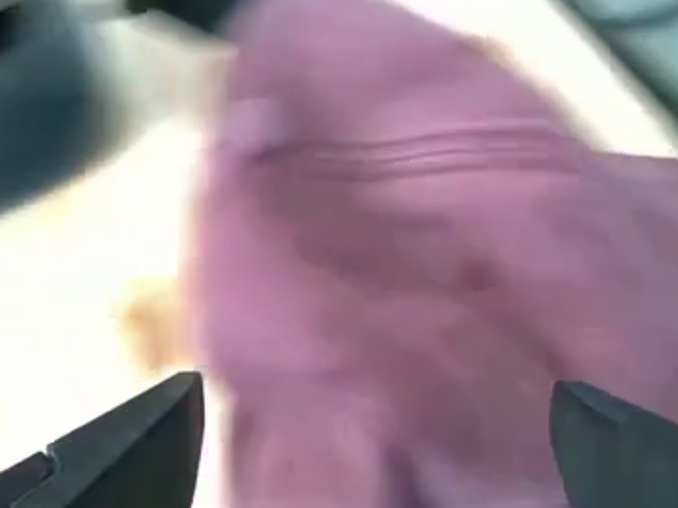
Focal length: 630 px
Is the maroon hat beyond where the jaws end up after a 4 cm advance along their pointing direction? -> Yes.
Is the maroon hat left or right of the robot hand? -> right
